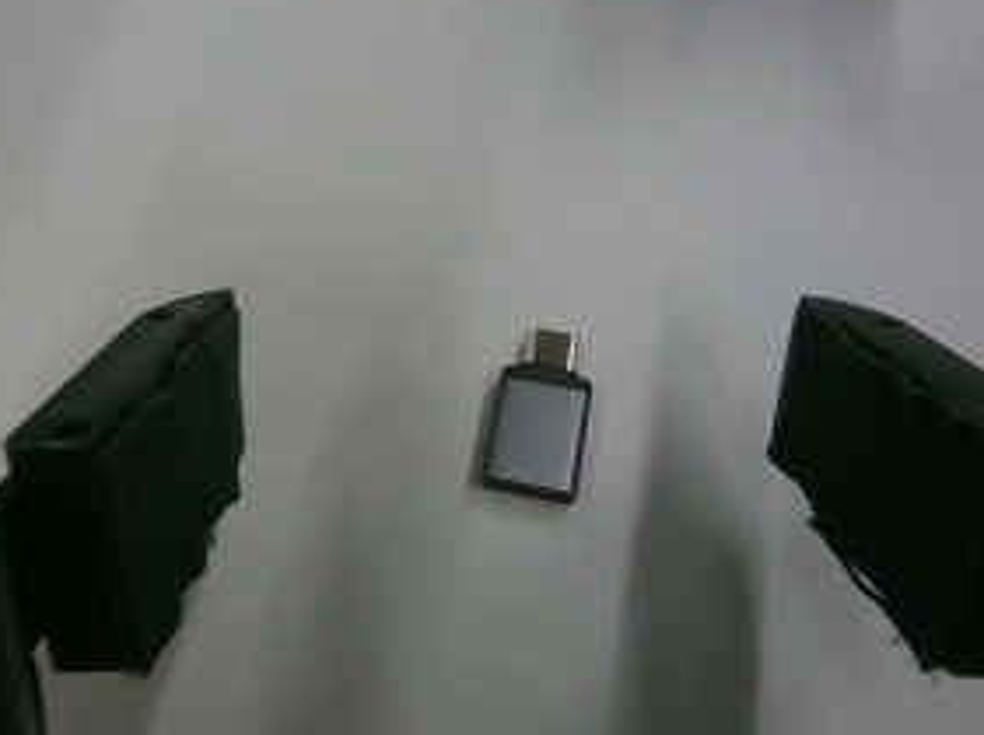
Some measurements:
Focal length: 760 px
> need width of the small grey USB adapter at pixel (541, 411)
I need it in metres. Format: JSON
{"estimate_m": 0.014}
